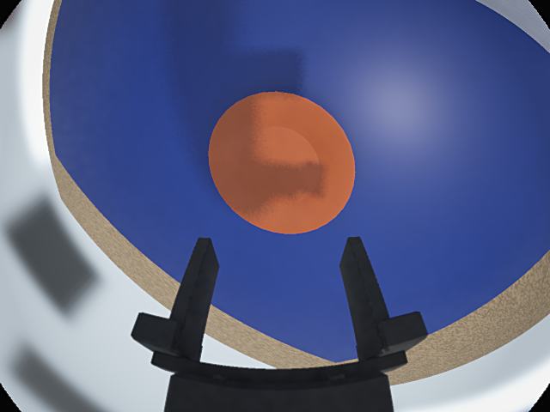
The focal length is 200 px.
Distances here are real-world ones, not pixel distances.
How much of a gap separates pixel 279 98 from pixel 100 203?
0.584 m

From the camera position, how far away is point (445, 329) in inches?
49.91

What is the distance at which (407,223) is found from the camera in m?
0.200

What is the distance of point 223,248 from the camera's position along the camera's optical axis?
323mm

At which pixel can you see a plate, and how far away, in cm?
(281, 162), 20.8 cm

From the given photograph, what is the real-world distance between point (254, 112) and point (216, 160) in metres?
0.073

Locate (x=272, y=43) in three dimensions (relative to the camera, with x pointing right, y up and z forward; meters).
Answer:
(-0.002, 0.152, 0.147)

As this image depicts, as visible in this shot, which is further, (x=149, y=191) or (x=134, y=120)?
(x=149, y=191)

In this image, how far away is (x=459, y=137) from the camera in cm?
13.3

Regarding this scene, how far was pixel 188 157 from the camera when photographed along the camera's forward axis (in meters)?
0.247

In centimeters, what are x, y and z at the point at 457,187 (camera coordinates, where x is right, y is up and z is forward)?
(19.7, 2.0, 15.6)

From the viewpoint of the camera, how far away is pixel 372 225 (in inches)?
8.52

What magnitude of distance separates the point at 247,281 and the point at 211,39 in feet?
1.219

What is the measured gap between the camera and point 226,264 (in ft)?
1.139

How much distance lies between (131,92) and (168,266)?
1.313ft

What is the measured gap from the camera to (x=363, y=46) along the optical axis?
12.6cm

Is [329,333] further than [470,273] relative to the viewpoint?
Yes

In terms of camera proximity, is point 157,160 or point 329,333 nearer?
point 157,160
